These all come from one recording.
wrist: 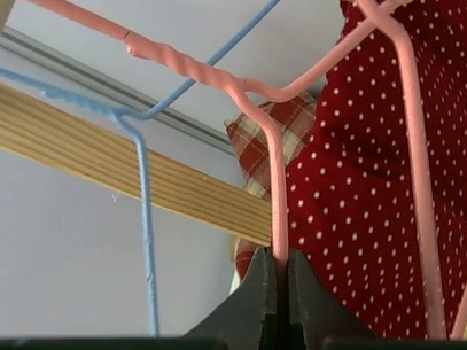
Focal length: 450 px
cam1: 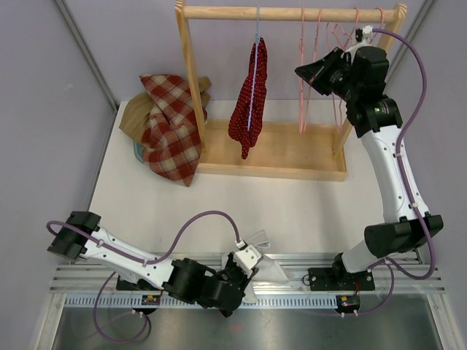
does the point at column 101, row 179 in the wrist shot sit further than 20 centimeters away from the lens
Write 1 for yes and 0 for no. 1
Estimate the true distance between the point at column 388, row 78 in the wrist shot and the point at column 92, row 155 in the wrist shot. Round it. 25 centimeters
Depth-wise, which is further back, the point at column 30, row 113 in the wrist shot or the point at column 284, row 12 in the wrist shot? the point at column 284, row 12 in the wrist shot
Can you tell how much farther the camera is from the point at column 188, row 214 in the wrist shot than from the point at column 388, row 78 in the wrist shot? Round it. 16 centimeters
